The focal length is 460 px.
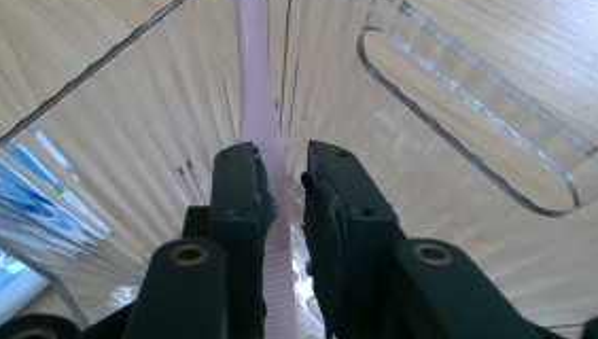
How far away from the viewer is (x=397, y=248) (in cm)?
7.6

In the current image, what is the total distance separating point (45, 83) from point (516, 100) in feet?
0.734

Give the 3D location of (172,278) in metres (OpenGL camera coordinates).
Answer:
(-0.018, -0.016, -0.066)

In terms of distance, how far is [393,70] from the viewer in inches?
8.87

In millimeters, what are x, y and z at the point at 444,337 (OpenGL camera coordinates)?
(17, -20, -59)

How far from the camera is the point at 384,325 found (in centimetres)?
8.0

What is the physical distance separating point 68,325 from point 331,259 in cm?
4.4

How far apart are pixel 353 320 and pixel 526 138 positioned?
165mm

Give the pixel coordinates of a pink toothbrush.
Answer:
(253, 60)

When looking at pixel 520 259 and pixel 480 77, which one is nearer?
pixel 520 259

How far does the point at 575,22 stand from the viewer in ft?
0.788

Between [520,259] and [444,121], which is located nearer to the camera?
[520,259]

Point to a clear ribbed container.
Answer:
[111, 68]

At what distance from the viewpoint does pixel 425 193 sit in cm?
20.5

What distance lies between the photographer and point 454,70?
0.227 metres

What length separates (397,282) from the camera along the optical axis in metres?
0.073

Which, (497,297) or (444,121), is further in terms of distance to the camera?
(444,121)

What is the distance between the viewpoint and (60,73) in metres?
0.216

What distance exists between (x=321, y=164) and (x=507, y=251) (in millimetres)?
131
